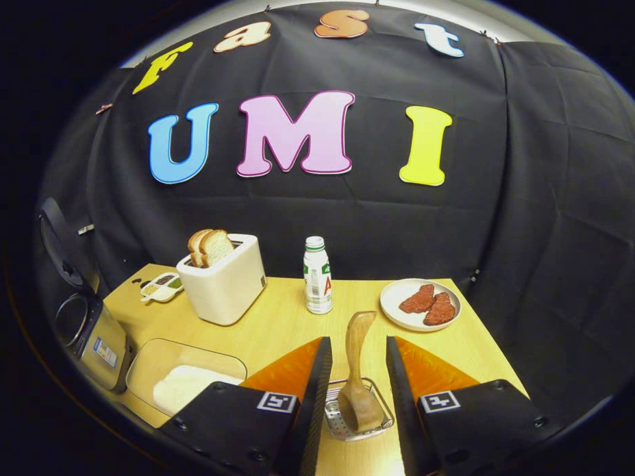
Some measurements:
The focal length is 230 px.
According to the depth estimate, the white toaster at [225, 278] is 44 cm from the camera.
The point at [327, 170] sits 65 cm from the camera.
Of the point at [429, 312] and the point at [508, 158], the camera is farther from the point at [508, 158].
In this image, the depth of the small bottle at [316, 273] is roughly 46 cm.
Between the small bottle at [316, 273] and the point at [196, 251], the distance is 27 cm.
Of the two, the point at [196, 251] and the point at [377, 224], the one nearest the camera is the point at [196, 251].
